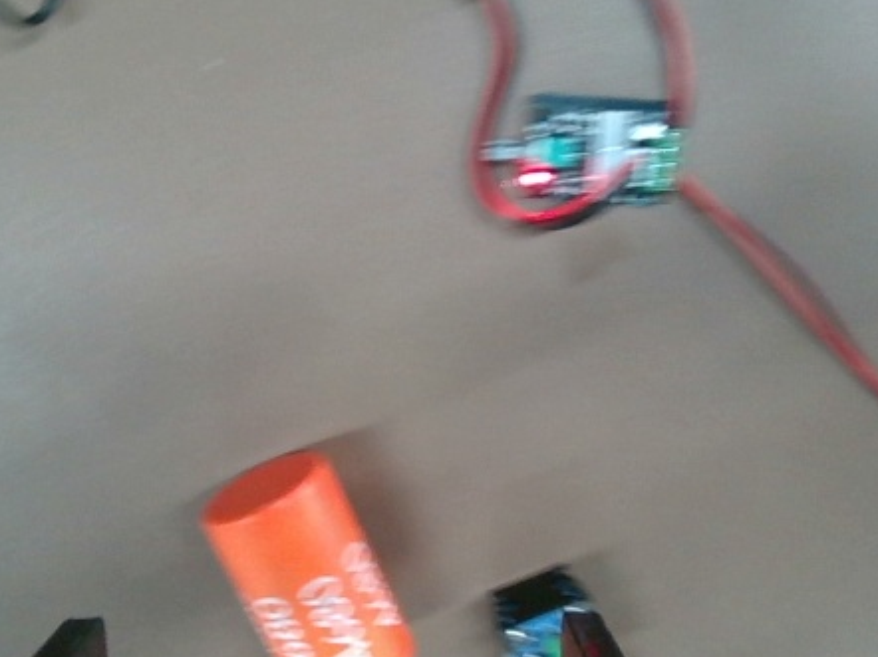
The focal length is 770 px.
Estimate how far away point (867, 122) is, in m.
0.268
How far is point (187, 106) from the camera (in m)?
0.255
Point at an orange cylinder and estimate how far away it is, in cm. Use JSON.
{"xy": [283, 526], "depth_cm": 24.8}
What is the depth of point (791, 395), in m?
0.289
